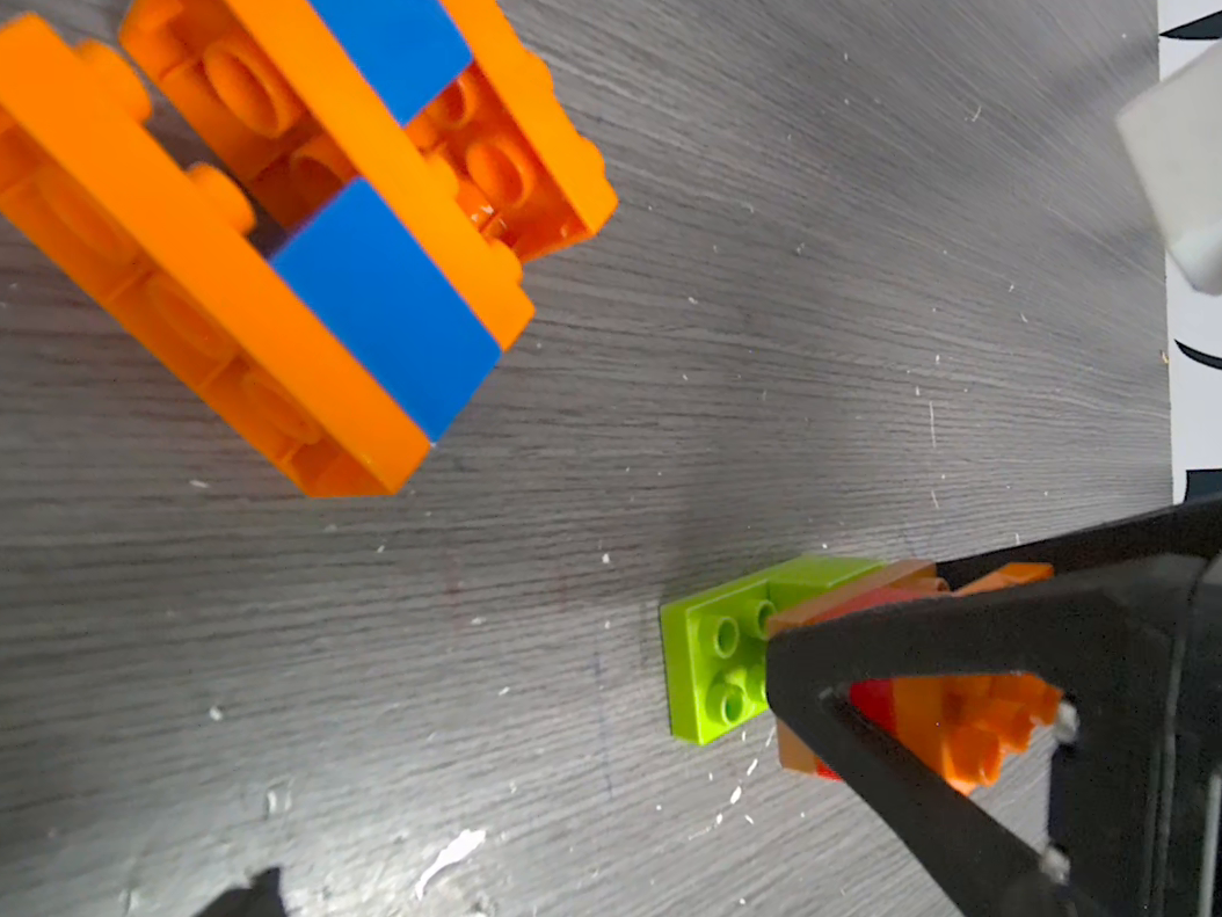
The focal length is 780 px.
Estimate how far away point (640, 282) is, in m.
0.192
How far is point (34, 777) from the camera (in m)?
0.107
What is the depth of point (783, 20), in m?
0.237
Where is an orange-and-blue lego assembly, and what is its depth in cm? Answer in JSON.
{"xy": [321, 35], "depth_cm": 10.6}
